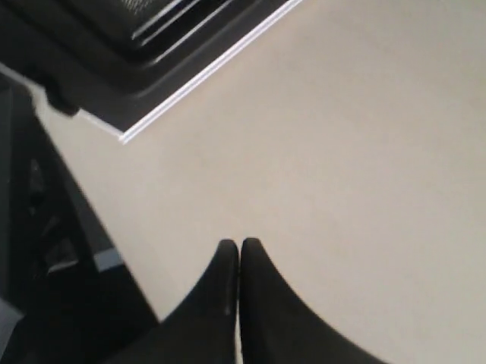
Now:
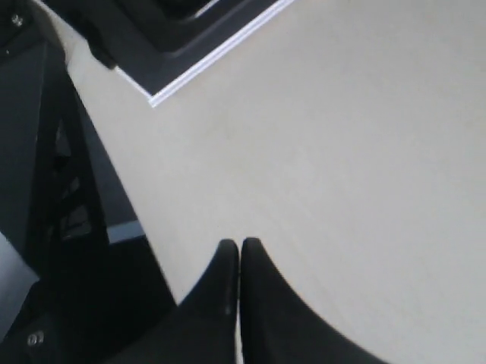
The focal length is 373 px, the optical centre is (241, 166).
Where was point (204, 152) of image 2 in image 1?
[180, 188]
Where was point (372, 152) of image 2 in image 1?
[350, 174]
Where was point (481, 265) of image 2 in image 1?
[471, 284]
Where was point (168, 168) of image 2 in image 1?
[145, 208]
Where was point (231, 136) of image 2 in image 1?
[206, 169]
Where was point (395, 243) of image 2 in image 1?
[382, 267]
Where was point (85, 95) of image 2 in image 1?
[54, 138]
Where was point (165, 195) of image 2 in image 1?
[143, 236]
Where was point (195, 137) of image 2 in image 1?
[170, 173]
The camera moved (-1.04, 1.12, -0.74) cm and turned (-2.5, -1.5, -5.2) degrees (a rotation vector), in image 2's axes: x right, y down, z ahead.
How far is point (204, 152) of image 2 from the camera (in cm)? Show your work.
Match in image 1: (180, 188)
Lens distortion: small
Corrected for the turn = (180, 188) rotated by (2.5, 1.5, 5.2) degrees = (189, 167)
Disparity in x = 189 − 204 = -15 px
Pixels from centre = 189 − 241 = -52 px
Depth = (focal length × move right − pixels from centre × move ahead) ÷ disparity = (373 × (-1.04) − (-52) × (-0.74)) ÷ (-15) = (-387.92 − 38.48) ÷ (-15) = -426.4 ÷ (-15) = 28.4 cm
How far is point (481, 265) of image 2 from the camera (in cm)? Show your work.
Match in image 1: (471, 284)
Lens distortion: small
Corrected for the turn = (471, 284) rotated by (2.5, 1.5, 5.2) degrees = (470, 289)
Disparity in y = 289 − 265 = 24 px
Pixels from centre = 289 − 166 = 123 px
Depth = (focal length × move down − pixels from centre × move ahead) ÷ disparity = (373 × 1.12 − 123 × (-0.74)) ÷ 24 = (417.76 − (-91.02)) ÷ 24 = 508.78 ÷ 24 = 21.2 cm
